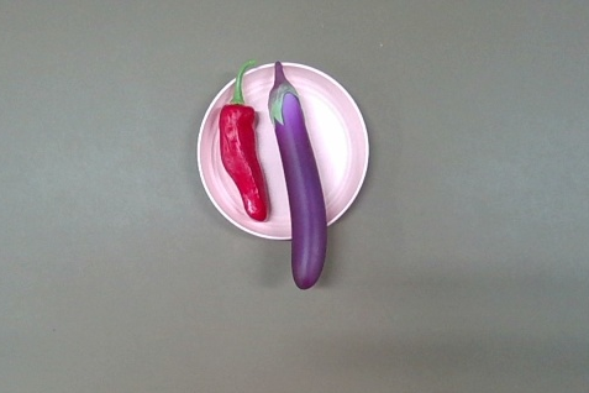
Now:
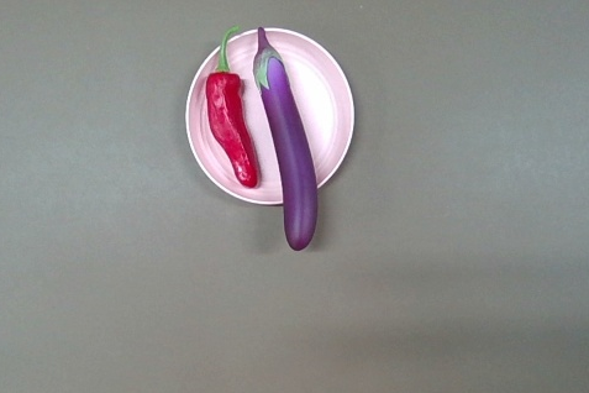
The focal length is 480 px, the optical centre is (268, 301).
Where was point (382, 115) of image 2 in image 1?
[396, 155]
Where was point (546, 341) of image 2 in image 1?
[554, 392]
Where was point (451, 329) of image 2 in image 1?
[456, 374]
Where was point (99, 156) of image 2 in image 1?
[108, 180]
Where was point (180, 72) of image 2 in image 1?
[195, 101]
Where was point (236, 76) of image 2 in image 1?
[250, 108]
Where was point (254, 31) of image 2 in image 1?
[271, 65]
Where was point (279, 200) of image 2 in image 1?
[288, 236]
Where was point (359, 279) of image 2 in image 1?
[365, 319]
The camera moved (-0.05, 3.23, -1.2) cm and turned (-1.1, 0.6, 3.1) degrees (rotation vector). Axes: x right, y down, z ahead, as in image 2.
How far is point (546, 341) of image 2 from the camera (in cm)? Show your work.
Same point in image 1: (554, 392)
Lens distortion: small
Without the rotation = (554, 392) rotated by (1.1, -0.6, -3.1) degrees = (551, 367)
Disparity in y = 367 - 341 = 26 px
Pixels from centre = 367 - 301 = 66 px
Depth = (focal length * move down - pixels from centre * move ahead) / disparity = (480 * 3.23 - 66 * (-1.2)) / 26 = (1550.4 - (-79.2)) / 26 = 1629.6 / 26 = 62.7 cm
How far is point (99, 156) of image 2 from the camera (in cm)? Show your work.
Same point in image 1: (108, 180)
Lens distortion: small
Without the rotation = (108, 180) rotated by (1.1, -0.6, -3.1) degrees = (95, 179)
Disparity in y = 179 - 156 = 23 px
Pixels from centre = 179 - 301 = -122 px
Depth = (focal length * move down - pixels from centre * move ahead) / disparity = (480 * 3.23 - (-122) * (-1.2)) / 23 = (1550.4 - 146.4) / 23 = 1404 / 23 = 61.0 cm
